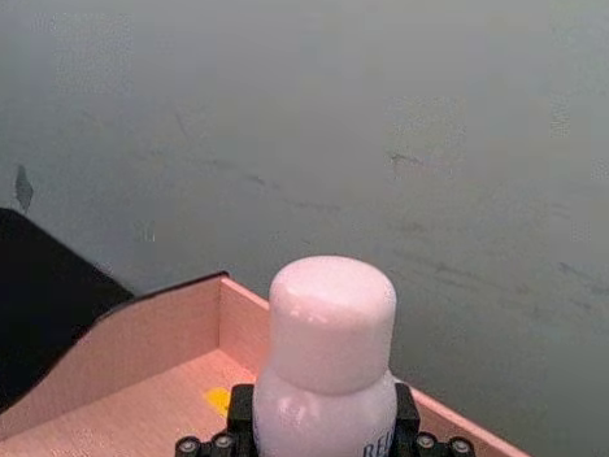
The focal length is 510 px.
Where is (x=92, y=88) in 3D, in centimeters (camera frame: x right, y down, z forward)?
(-22.8, -15.0, 54.9)

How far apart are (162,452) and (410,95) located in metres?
0.238

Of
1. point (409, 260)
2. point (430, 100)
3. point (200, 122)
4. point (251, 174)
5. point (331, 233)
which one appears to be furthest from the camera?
point (200, 122)

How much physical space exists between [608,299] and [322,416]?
193 mm

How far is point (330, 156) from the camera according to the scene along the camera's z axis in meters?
0.349

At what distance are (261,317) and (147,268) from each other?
0.289 metres

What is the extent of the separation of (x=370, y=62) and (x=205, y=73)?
0.162 meters

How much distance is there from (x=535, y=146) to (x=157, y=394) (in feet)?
0.822

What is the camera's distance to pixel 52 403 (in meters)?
0.269

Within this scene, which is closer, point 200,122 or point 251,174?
point 251,174

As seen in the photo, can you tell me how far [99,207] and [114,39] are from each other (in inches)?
7.84

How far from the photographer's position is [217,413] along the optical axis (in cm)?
29.0

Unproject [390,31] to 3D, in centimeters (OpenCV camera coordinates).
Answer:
(4.9, -11.4, 29.8)

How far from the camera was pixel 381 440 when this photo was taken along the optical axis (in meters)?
0.131

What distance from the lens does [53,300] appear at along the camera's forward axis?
1.811 feet

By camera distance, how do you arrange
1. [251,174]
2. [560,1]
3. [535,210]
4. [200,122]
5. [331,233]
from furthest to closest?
[200,122] > [251,174] > [331,233] > [535,210] > [560,1]

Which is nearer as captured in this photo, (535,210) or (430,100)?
(535,210)

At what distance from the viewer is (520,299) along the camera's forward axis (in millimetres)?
281

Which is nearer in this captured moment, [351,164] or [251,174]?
[351,164]

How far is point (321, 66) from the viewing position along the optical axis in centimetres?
33.7

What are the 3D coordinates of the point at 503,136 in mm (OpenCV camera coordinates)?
(103, -48, 268)

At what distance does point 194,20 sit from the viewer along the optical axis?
41.1 centimetres

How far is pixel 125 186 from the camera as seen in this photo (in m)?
0.549
